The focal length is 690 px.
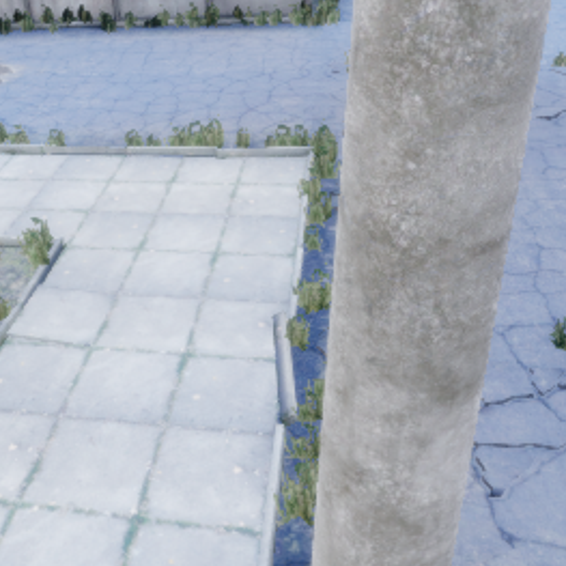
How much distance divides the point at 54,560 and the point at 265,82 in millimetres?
11317

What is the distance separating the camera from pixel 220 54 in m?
16.2

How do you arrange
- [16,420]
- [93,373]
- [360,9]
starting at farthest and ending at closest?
[93,373] → [16,420] → [360,9]

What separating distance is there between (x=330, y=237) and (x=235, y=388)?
304cm

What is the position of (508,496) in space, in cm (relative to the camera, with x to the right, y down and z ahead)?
(169, 163, 567)

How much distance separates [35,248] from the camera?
800 cm

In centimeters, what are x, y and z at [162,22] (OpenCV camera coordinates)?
(-344, -730, 1872)

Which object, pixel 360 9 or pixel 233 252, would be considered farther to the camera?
pixel 233 252

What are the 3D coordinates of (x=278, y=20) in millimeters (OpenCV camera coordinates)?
(-211, -7103, 18478)

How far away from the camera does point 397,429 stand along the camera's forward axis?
202 cm

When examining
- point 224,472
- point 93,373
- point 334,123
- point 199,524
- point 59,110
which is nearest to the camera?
point 199,524

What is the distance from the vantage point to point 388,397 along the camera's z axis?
1.97 metres

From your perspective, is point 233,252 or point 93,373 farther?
point 233,252

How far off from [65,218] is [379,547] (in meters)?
8.06

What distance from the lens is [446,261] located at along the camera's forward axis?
1712 millimetres

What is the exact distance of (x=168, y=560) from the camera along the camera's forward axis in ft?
16.5

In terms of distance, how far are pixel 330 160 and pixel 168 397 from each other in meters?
5.65

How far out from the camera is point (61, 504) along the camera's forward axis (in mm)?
5398

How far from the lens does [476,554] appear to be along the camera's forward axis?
17.1 ft

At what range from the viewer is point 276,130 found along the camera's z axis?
11278mm

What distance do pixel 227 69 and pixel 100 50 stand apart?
394 cm

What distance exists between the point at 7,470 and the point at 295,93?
32.8 ft
